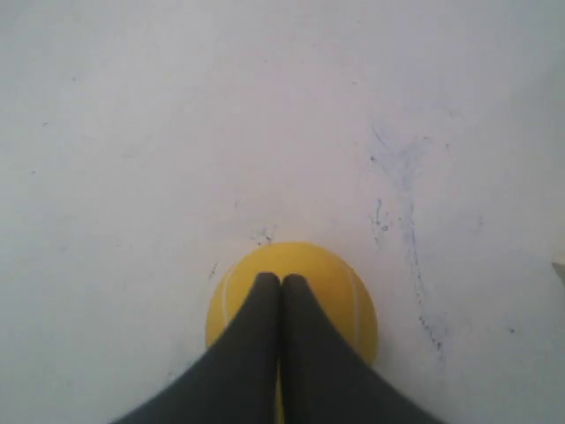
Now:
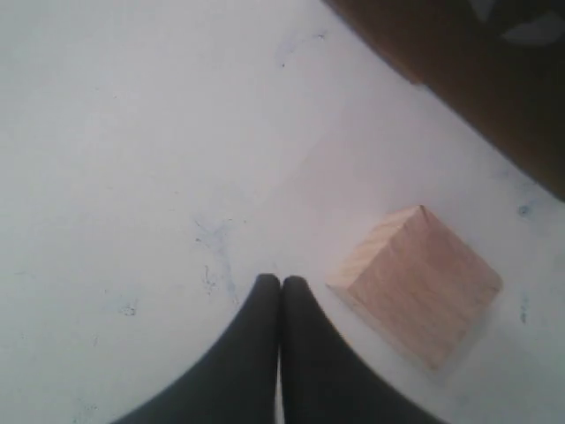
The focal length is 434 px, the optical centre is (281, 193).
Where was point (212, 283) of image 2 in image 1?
[383, 225]
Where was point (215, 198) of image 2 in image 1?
[410, 101]
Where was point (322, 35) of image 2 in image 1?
out of view
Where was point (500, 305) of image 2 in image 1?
out of view
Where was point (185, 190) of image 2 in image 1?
[368, 82]
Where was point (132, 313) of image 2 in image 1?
[266, 244]
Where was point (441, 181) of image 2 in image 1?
out of view
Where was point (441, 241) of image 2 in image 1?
out of view
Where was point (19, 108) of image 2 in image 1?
out of view
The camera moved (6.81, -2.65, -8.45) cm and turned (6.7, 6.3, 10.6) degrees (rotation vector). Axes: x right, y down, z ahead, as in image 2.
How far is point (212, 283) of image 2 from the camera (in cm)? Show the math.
Match in image 1: (383, 225)
Lens distortion: small
Without the rotation = (383, 225) rotated by (-6.7, -6.3, -10.6) degrees = (344, 260)
Disparity in x = 344 − 212 = 132 px
Pixels from centre = 344 − 281 = 63 px
Depth = (focal length × move right − pixels from centre × move ahead) / disparity = (434 × 6.81 − 63 × (-8.45)) / 132 = (2955.54 − (-532.35)) / 132 = 3487.89 / 132 = 26.4 cm
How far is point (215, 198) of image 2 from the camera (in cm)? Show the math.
Match in image 1: (410, 101)
Lens distortion: small
Without the rotation = (410, 101) rotated by (-6.7, -6.3, -10.6) degrees = (344, 138)
Disparity in x = 344 − 215 = 129 px
Pixels from centre = 344 − 281 = 63 px
Depth = (focal length × move right − pixels from centre × move ahead) / disparity = (434 × 6.81 − 63 × (-8.45)) / 129 = (2955.54 − (-532.35)) / 129 = 3487.89 / 129 = 27.0 cm
